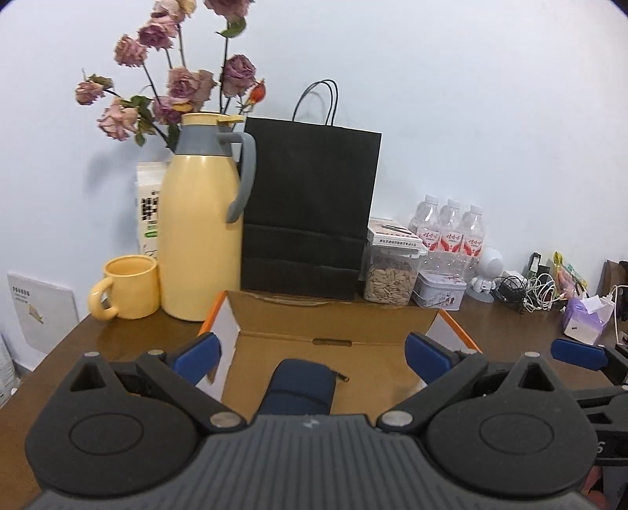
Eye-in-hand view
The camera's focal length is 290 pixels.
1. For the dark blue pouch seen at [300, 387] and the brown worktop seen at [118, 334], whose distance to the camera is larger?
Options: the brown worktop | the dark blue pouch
the brown worktop
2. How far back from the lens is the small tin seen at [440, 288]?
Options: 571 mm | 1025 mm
571 mm
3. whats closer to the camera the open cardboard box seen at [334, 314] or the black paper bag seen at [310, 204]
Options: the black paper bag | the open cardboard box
the open cardboard box
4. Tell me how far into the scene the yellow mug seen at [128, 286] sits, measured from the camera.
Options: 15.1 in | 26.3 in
15.1 in
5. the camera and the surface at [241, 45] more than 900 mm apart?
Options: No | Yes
No
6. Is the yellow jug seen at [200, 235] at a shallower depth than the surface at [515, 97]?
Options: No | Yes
Yes
